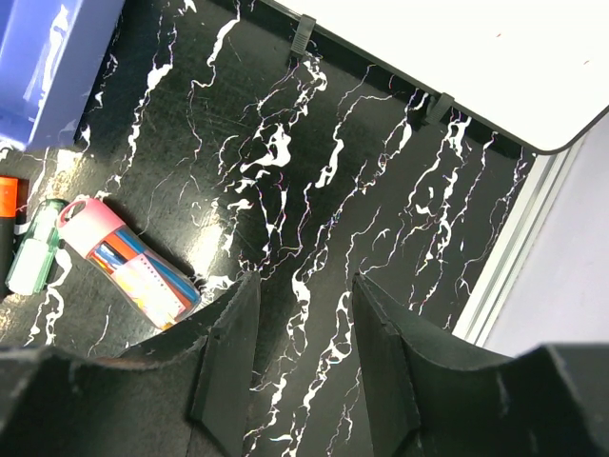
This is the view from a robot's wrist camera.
Input: Would the hand remain short of the whiteboard at <525, 64> following a 0.1 m forward move along its axis?
Output: Yes
Input: How far ahead of the fingertips is the pink cap at <89, 226>, measured along the gripper's pointing direction?
Output: 0.117 m
Input: Is the whiteboard at <525, 64> leftwards compared to the claw?
Output: No
Input: Looking at the gripper, is the pink cap at <89, 226> off to its left or its right?
Output: Left
